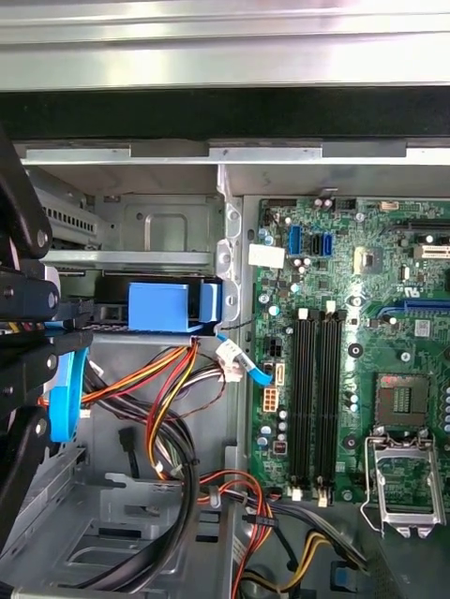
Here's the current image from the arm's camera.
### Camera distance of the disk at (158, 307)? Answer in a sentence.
Looking through the camera, the disk at (158, 307) is about 6.4 inches away.

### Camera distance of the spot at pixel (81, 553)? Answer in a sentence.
The spot at pixel (81, 553) lies at roughly 11.8 inches from the camera.

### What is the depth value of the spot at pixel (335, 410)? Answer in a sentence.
The camera sees the spot at pixel (335, 410) at a depth of 11.5 inches.

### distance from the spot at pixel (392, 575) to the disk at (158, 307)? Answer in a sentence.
The actual distance between the spot at pixel (392, 575) and the disk at (158, 307) is close to 9.3 inches.

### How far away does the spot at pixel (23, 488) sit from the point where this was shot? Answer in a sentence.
In this image, the depth of the spot at pixel (23, 488) is roughly 3.8 inches.

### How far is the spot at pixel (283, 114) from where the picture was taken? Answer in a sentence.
The spot at pixel (283, 114) appears at a camera distance of 5.5 inches.

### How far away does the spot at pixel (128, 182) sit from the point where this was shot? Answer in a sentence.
The camera sees the spot at pixel (128, 182) at a depth of 10.6 inches.

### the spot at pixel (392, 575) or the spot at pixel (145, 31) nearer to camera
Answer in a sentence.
For the spot at pixel (392, 575) versus the spot at pixel (145, 31), closer to the camera is the spot at pixel (392, 575).

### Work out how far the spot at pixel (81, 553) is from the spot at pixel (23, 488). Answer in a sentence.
Taking depth into account, the spot at pixel (81, 553) and the spot at pixel (23, 488) are 10.4 inches apart.

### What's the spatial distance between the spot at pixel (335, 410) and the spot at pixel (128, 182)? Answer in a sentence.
The Euclidean distance from the spot at pixel (335, 410) to the spot at pixel (128, 182) measures 9.2 inches.

